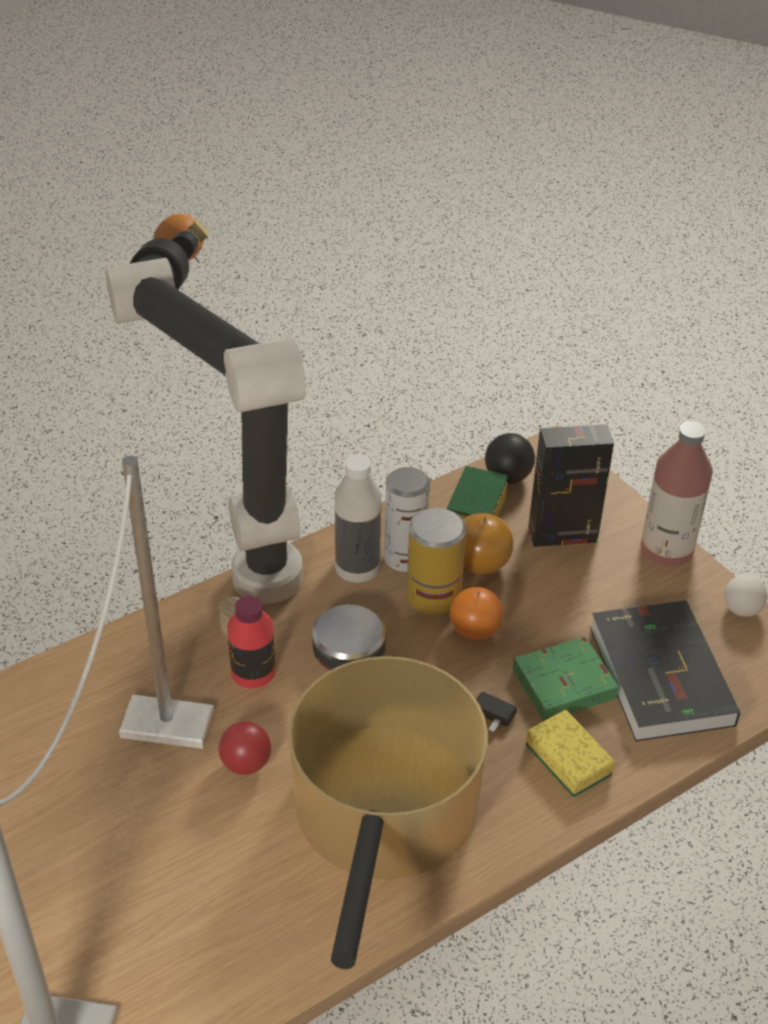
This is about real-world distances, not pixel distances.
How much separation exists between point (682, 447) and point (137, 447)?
1610 mm

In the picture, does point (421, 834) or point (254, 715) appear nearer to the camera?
point (421, 834)

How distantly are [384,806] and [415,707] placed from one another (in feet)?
0.37

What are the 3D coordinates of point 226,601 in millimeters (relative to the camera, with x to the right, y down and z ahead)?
(-184, 105, 1636)

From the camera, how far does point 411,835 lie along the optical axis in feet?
4.46

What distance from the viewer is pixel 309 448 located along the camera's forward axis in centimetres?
299.9

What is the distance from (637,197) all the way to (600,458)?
2.29 metres

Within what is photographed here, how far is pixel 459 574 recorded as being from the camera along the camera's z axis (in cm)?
164.5

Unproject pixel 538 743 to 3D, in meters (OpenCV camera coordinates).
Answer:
(0.167, 0.250, 1.509)

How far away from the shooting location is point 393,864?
1.39 meters

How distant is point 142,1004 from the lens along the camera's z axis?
131.0 cm

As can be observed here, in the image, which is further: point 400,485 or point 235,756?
point 400,485

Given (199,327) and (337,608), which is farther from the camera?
(337,608)

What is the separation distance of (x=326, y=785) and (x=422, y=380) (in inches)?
70.70

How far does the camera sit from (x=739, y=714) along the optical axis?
5.073 ft

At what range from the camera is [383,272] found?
11.476 feet

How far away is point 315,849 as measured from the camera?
1.43m

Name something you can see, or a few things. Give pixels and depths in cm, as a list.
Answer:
- bottle (357, 522): 164.6 cm
- ball (244, 748): 146.6 cm
